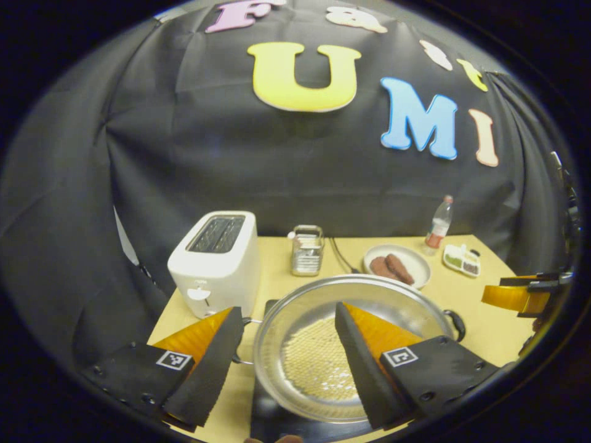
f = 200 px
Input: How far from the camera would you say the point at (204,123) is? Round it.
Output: approximately 48 cm
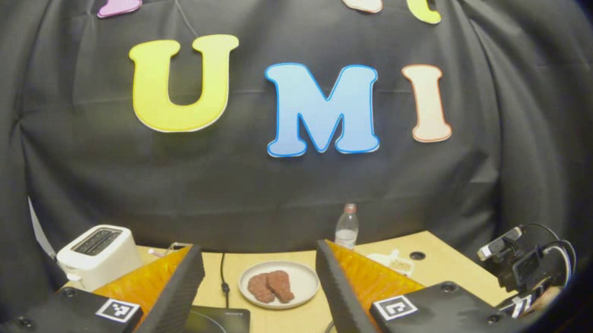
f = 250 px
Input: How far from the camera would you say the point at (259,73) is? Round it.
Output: approximately 64 cm
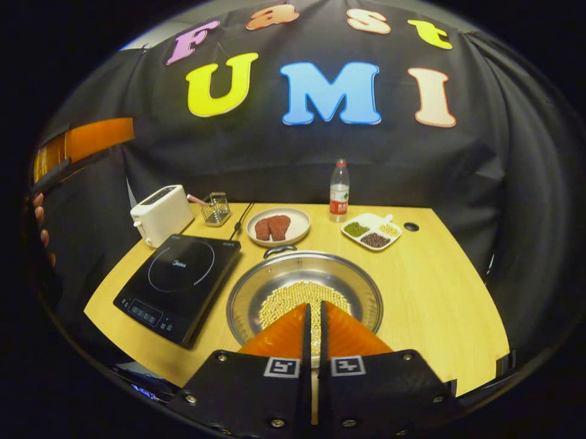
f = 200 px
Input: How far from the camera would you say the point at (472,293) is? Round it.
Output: approximately 28 cm
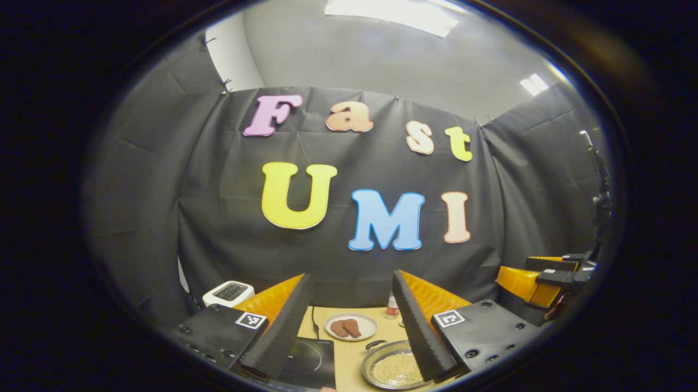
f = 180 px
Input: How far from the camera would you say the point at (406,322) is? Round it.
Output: approximately 8 cm
